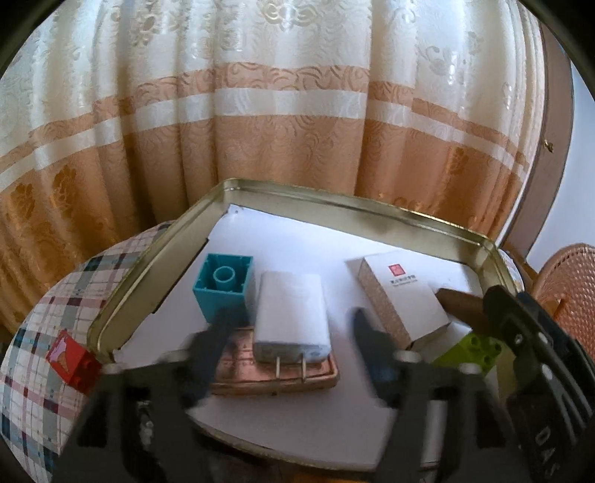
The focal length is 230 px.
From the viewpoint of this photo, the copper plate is 4.2 inches away.
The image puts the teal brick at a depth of 5.1 inches.
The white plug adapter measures 1.5 inches across.
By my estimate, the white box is 5.6 inches from the camera.
